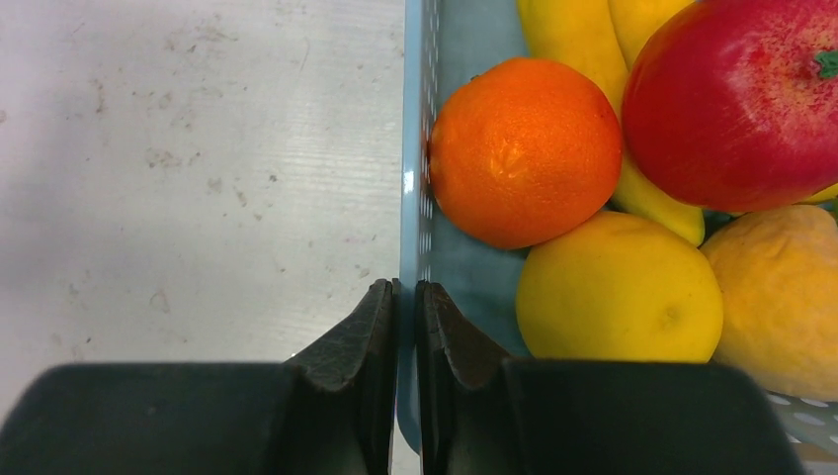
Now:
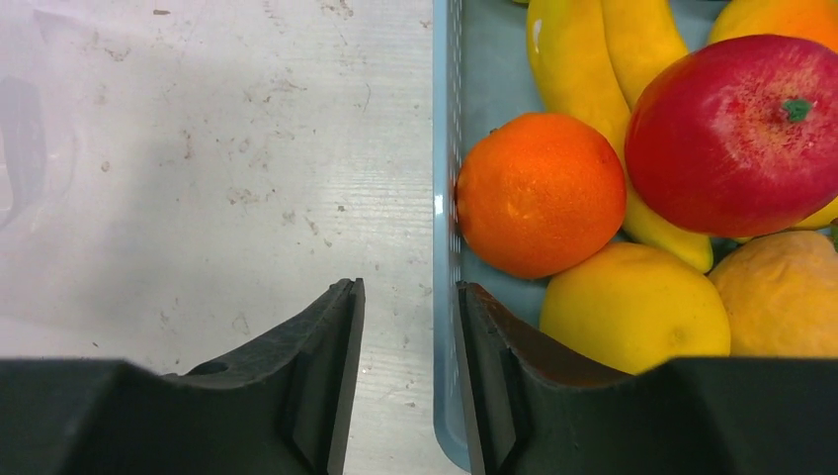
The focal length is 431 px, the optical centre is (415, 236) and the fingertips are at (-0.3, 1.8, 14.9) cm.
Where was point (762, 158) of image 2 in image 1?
[783, 121]
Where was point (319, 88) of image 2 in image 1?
[252, 39]
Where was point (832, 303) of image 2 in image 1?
[833, 283]
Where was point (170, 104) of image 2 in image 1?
[78, 47]
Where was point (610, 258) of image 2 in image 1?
[599, 228]
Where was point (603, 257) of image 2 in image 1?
[591, 227]
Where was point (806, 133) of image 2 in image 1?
[836, 92]
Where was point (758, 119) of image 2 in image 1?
[784, 73]
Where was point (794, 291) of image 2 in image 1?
[793, 269]
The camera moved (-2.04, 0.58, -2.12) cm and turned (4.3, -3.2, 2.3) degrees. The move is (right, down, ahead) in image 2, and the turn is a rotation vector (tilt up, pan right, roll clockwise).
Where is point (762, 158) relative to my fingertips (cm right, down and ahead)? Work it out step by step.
Match in image 1: (783, 121)
Lens distortion: too large to triangulate
Depth by eye ≈ 13.8 cm
Right of the camera ≈ 11.3 cm
Down from the camera ≈ -2.5 cm
From the fingertips = (right, down, depth) − fingertips = (11.3, -2.5, 13.8) − (-0.3, 1.8, 14.9) = (11.6, -4.3, -1.1) cm
Is that point where the fingertips would close? no
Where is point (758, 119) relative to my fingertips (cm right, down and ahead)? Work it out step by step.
Match in image 1: (784, 73)
Lens distortion: too large to triangulate
Depth by eye ≈ 13.8 cm
Right of the camera ≈ 11.2 cm
Down from the camera ≈ -3.8 cm
From the fingertips = (right, down, depth) − fingertips = (11.2, -3.8, 13.8) − (-0.3, 1.8, 14.9) = (11.5, -5.6, -1.1) cm
Is that point where the fingertips would close? no
